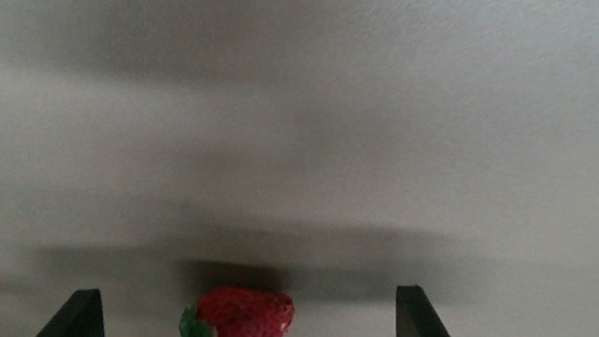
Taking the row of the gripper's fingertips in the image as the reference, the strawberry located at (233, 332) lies below it.
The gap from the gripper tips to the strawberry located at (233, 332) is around 1.3 cm.
